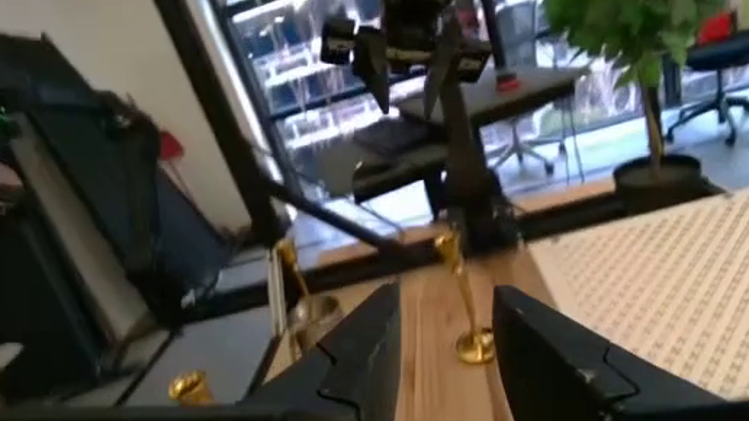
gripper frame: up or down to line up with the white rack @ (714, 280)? down
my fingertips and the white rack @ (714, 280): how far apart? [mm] 337 millimeters
